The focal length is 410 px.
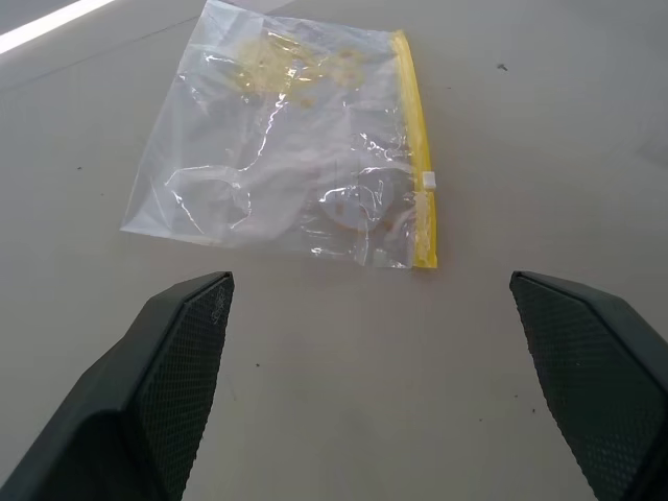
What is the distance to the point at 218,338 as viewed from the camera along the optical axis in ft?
0.30

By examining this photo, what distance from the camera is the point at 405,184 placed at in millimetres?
212

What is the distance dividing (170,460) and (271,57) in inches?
10.38

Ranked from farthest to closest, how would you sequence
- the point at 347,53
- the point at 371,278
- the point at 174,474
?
the point at 347,53, the point at 371,278, the point at 174,474

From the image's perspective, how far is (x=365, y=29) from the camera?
0.30 metres

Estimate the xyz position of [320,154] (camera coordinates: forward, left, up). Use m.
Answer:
(0.219, 0.007, 0.054)

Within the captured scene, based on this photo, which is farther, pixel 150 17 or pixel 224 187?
pixel 150 17

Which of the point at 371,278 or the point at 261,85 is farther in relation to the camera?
the point at 261,85

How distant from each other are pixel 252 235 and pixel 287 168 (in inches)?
1.77

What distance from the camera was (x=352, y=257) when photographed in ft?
0.61

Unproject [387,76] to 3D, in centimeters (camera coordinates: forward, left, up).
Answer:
(26.5, -3.5, 11.6)

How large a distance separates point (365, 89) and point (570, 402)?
0.733 ft

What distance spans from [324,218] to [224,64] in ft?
0.47

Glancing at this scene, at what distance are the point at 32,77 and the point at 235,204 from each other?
0.19 meters

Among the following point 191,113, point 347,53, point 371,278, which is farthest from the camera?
point 347,53

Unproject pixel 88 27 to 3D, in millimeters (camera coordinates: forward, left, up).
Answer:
(299, 182, 169)

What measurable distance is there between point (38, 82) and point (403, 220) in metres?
0.25

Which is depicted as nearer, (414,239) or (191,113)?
(414,239)

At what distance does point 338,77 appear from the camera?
0.26m

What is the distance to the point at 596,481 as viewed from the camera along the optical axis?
0.228 ft

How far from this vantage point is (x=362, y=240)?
7.52 inches

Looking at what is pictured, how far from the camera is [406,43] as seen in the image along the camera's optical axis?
0.929ft

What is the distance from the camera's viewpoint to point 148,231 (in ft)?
0.60
